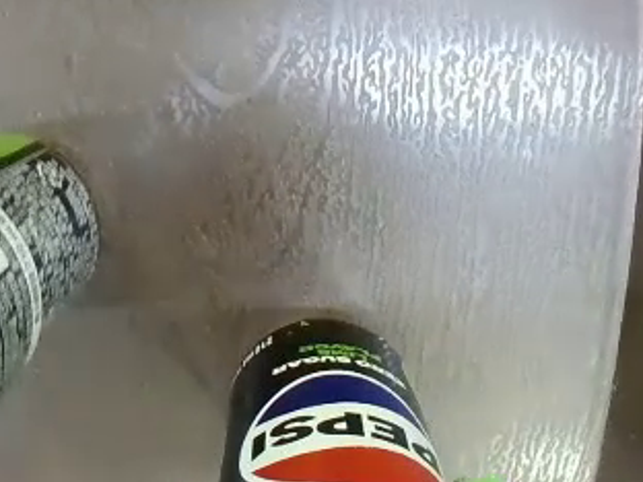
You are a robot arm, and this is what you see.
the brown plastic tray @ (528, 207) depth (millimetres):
206
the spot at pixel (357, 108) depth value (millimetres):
196
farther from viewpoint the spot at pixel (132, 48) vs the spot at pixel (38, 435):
spot at pixel (38, 435)
